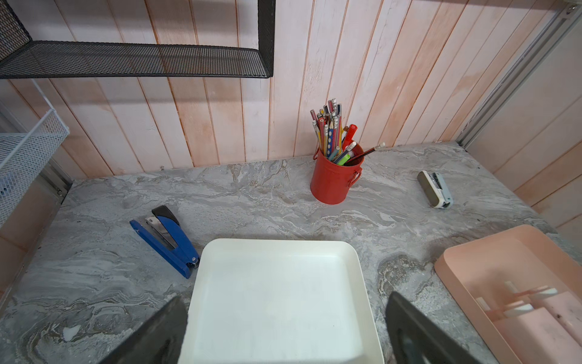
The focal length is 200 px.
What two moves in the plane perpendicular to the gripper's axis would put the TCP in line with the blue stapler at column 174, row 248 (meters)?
Left: 0.193 m and down: 0.162 m
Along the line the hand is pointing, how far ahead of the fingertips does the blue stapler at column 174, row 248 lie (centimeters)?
20.9 cm
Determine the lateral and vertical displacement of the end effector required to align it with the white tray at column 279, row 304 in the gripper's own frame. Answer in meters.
Left: 0.010 m and down: 0.220 m
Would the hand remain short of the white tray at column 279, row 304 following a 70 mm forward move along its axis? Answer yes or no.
Yes
